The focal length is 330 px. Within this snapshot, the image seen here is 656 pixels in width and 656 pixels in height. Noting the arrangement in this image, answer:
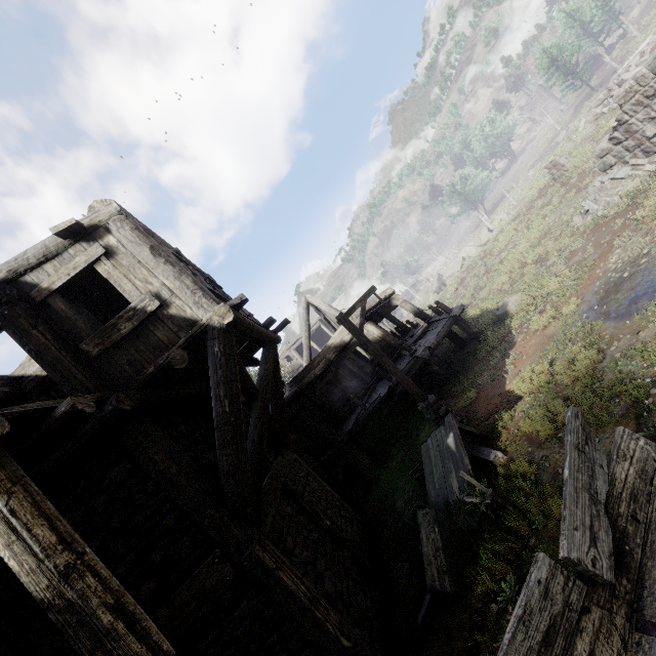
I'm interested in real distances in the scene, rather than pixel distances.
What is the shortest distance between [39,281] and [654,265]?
11.8m

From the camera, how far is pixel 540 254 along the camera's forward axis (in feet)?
50.9

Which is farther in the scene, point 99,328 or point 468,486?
point 468,486

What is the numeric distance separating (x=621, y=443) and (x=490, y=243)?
950 inches

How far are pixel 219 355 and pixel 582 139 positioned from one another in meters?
25.8

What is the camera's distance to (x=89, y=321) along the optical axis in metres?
5.39

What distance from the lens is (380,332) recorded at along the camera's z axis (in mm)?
15672

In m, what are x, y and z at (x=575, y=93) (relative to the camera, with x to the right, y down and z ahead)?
(43.98, -41.62, 58.28)

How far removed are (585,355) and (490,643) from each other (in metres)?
5.11

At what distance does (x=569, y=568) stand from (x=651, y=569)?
1.54 m

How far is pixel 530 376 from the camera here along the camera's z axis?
7.83 meters

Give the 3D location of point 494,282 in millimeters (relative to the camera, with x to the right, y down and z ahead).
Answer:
(9315, -2551, 18344)

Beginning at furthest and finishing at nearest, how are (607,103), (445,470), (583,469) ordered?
(607,103)
(445,470)
(583,469)

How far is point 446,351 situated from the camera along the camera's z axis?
17.8 m

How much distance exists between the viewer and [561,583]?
231 centimetres

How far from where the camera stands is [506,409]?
7.54 m

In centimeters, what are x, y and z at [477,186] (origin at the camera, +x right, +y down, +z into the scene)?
(2545, -2422, 5597)

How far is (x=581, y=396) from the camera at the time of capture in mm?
5605

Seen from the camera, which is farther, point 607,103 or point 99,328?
point 607,103

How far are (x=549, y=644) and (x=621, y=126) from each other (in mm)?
15165

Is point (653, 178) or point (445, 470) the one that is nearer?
point (445, 470)

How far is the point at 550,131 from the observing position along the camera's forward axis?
57.6m

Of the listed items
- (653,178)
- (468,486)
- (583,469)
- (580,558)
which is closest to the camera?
(580,558)
